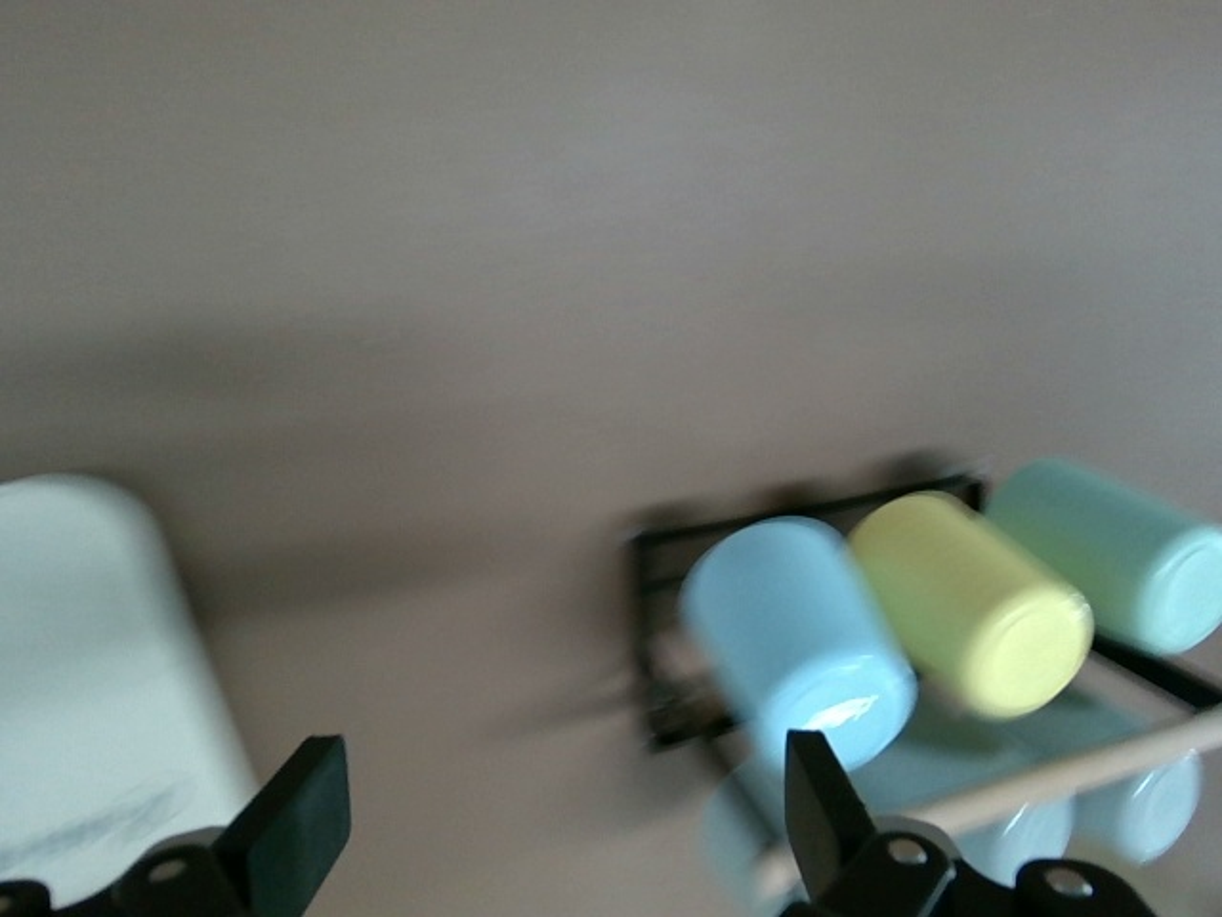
<question>Longest visible extent of the blue cup at [778, 610]?</question>
<answer>104 mm.</answer>
<question>Say how far the yellow cup at [986, 621] is from the blue cup at [778, 610].</question>
<answer>80 mm.</answer>
<question>Judging by the image, how wide do you think the blue cup at [778, 610] is?</question>
<answer>71 mm.</answer>
<question>Give the depth of the yellow cup at [986, 621] relative to the camera.</question>
<answer>285 mm.</answer>
